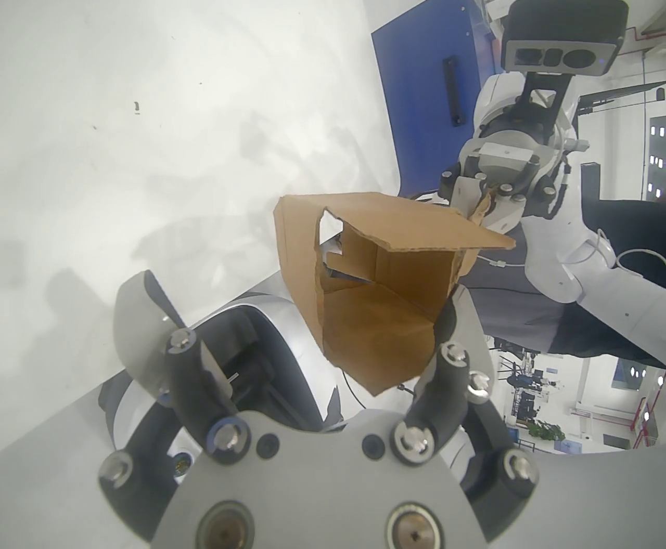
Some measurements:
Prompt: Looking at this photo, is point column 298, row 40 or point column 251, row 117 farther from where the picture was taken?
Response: point column 298, row 40

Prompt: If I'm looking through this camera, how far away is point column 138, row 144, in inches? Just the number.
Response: 8.7

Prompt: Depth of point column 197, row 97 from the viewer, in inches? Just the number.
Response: 10.2

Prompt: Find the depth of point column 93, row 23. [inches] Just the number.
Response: 7.4

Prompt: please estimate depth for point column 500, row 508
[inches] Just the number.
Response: 2.1

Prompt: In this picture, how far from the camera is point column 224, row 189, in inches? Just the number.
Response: 11.2

